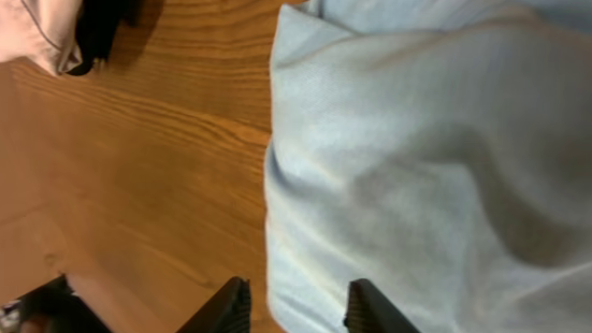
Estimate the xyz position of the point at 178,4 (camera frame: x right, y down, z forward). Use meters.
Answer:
(-0.083, -0.114, 0.246)

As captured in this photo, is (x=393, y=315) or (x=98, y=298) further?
(x=98, y=298)

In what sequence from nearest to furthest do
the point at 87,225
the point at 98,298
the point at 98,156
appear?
the point at 98,156 < the point at 87,225 < the point at 98,298

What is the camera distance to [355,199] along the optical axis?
159 millimetres

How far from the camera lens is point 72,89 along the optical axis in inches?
15.99

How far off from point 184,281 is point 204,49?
0.788 feet

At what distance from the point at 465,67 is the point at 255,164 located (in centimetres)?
15.4

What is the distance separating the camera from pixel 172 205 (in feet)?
1.09

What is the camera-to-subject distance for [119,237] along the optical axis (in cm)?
44.2

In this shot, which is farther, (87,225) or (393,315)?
(87,225)

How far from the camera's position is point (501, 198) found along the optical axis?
0.412ft

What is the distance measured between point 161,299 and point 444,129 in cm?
39.3

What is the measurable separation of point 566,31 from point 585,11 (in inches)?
0.76

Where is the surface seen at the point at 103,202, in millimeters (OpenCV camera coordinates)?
(-244, 46, 442)

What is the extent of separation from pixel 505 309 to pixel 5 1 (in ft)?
0.95

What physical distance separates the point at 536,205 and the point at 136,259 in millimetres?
425

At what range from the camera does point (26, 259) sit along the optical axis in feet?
2.05

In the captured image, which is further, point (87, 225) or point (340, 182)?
point (87, 225)

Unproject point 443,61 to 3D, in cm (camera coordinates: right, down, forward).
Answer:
(5.3, -3.8, 12.4)

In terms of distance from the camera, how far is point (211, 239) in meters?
0.30

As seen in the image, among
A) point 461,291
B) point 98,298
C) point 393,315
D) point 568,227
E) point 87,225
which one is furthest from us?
point 98,298

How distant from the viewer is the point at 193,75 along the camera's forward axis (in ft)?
0.84

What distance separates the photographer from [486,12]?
0.428ft
